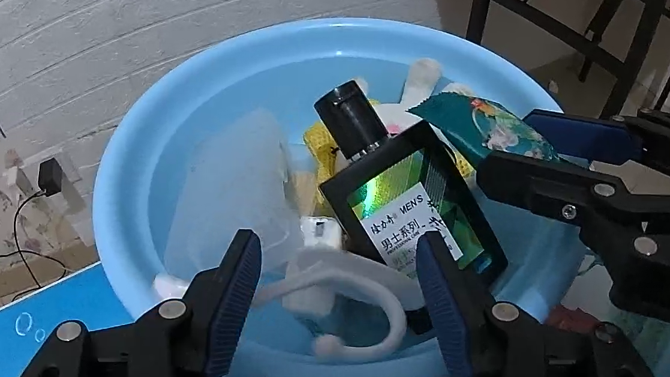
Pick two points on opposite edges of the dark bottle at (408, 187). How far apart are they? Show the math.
Actual span ≈ 6.0 cm
Edge pixels: (341, 225), (454, 162)
Span in pixels = √((454 − 341)² + (225 − 162)²) = 129 px
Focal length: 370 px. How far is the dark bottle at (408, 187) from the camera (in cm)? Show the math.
Depth = focal length × actual span ÷ span in pixels = 370 × 6.0 ÷ 129 = 17.2 cm
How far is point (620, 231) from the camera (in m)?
0.07
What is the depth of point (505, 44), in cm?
109.2
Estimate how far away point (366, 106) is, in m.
0.17
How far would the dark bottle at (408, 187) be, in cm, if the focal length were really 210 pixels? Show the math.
Depth = focal length × actual span ÷ span in pixels = 210 × 6.0 ÷ 129 = 9.8 cm
